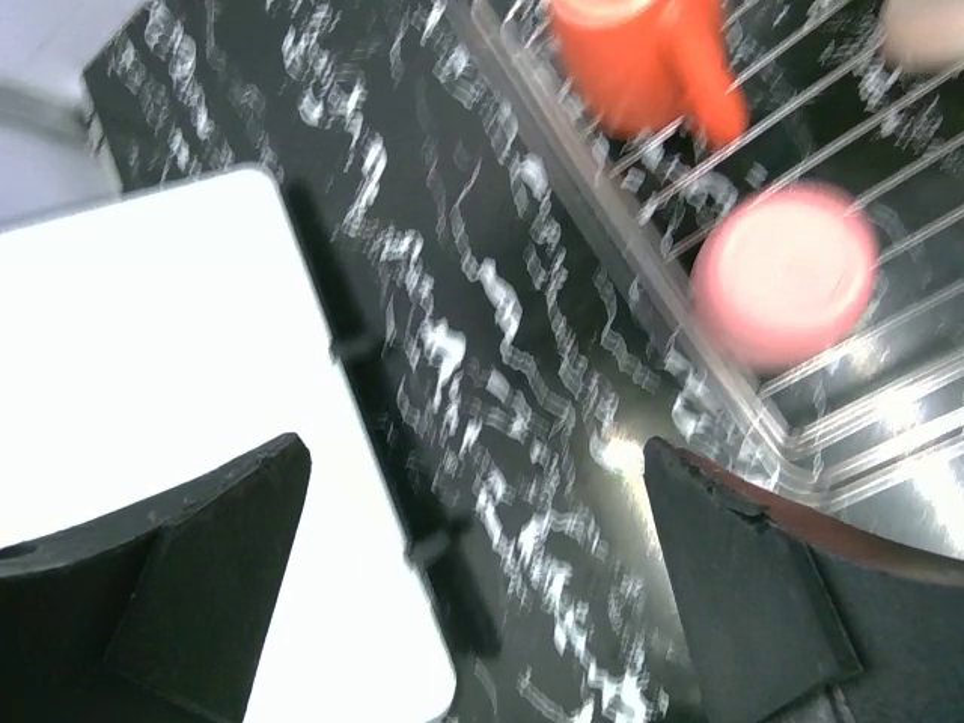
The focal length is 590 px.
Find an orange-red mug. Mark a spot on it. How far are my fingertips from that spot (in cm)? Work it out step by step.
Where the fingertips would meet: pixel (476, 443), depth ≈ 14.9 cm
Orange-red mug: pixel (648, 61), depth ≈ 25.3 cm
Ahead = object depth − fingertip depth = 25.3 − 14.9 = 10.4 cm
Right of the fingertips ≈ 7.3 cm
Down from the fingertips ≈ -15.2 cm
Total distance = √(ahead² + right² + down²) = √(10.4² + 7.3² + (-15.2)²) = 19.8 cm
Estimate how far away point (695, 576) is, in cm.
11.4
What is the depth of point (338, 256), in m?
0.444
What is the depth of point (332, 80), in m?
0.443
